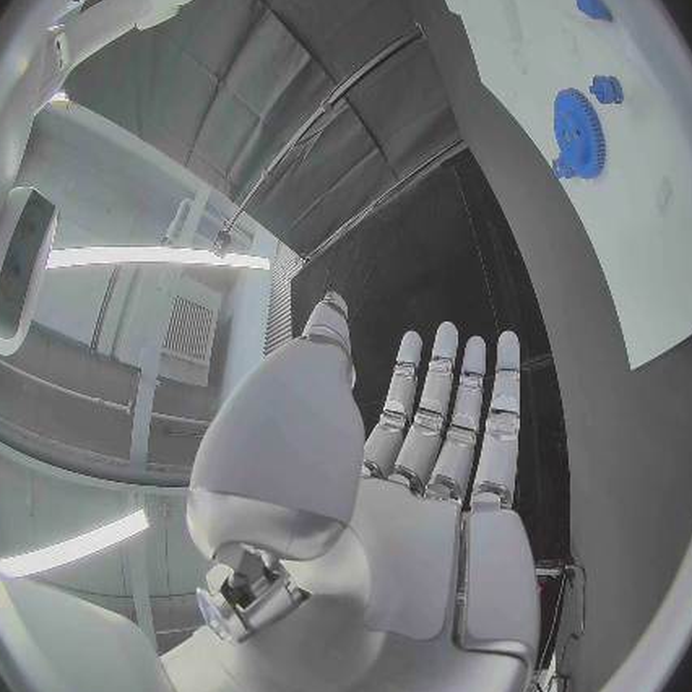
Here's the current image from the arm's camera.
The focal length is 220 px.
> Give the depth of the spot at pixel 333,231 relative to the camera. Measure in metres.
1.34 meters.
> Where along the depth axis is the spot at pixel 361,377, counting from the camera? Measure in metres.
0.92 meters.
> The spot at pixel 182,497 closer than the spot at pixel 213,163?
No.
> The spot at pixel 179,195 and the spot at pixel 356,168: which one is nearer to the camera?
The spot at pixel 356,168.
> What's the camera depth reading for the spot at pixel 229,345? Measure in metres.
2.03 meters.
